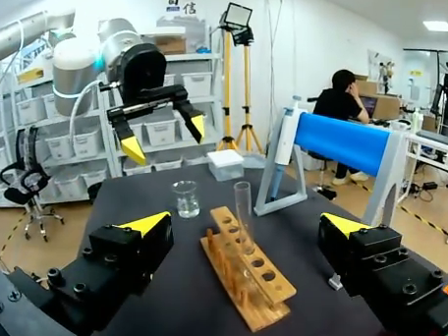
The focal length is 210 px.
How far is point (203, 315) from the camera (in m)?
0.239
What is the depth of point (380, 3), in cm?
241.8
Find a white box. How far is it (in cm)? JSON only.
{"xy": [197, 83], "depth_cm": 186.5}
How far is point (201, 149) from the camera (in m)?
2.352
